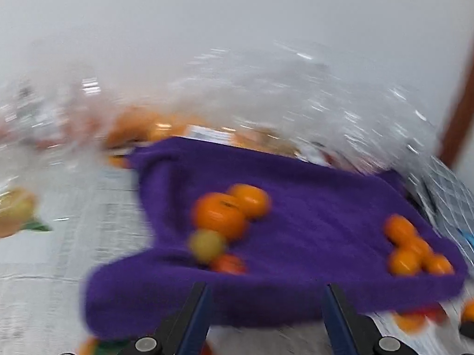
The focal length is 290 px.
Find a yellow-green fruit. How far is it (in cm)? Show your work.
Location: (206, 246)
Opposite edges: (197, 230), (216, 257)
Size in pixels = √((216 - 197)² + (257 - 230)²) = 33 px
Actual size ≈ 2.4 cm
Depth = focal length · actual size / size in pixels = 290 · 2.4 / 33 = 21.1 cm
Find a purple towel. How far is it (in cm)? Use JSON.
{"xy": [319, 235], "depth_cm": 29.8}
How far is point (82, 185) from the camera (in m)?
0.238
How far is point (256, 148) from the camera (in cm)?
37.7
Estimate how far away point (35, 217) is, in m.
0.182
